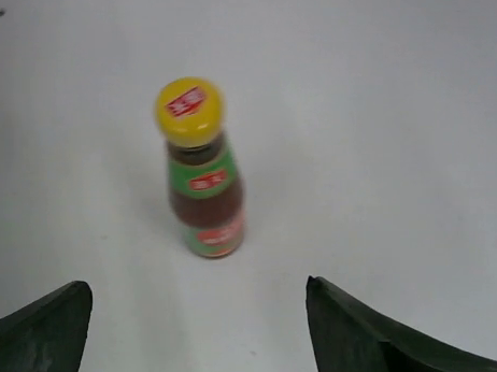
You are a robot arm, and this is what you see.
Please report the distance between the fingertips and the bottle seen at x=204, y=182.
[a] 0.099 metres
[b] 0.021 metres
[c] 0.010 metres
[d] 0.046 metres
a
